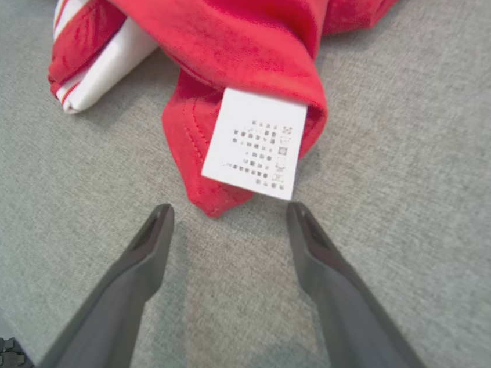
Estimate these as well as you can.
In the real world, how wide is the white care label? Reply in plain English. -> The width across the white care label works out to 27 millimetres.
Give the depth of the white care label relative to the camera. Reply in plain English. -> The white care label lies at roughly 87 millimetres from the camera.
